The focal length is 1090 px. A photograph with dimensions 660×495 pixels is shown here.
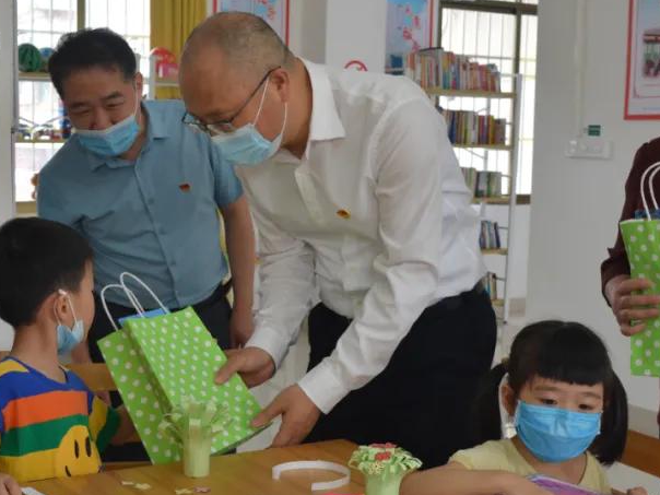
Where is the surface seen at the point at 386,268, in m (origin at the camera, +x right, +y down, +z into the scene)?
(0.11, 0.04, 2.07)

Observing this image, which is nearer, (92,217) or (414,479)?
(414,479)

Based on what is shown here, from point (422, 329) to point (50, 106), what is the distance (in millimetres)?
6423

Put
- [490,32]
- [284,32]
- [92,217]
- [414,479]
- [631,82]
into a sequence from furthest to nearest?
[490,32]
[284,32]
[631,82]
[92,217]
[414,479]

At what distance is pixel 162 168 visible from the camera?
2.73m

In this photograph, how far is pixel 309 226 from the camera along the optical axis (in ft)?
7.40

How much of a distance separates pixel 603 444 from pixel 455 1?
26.9ft

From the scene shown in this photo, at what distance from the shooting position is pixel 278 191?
2260 millimetres

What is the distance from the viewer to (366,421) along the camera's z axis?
226cm

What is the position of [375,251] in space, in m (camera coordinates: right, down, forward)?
(0.09, 0.01, 2.20)

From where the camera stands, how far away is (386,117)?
2080mm

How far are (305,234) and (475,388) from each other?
474mm

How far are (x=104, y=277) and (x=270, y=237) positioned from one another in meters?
0.61

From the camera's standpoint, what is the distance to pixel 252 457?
2.00m

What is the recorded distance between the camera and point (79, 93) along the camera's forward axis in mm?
2509

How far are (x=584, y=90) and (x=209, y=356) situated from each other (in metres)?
3.92

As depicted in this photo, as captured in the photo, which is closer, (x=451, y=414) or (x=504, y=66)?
(x=451, y=414)

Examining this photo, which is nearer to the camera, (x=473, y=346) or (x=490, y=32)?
(x=473, y=346)

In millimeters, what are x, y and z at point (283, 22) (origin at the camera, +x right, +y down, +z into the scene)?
(-328, -1570, 7723)

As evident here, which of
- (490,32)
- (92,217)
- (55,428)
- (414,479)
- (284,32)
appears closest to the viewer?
(414,479)

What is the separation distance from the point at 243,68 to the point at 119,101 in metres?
0.68

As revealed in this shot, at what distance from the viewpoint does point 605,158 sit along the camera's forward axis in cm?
541

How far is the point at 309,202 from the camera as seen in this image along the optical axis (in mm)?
2190
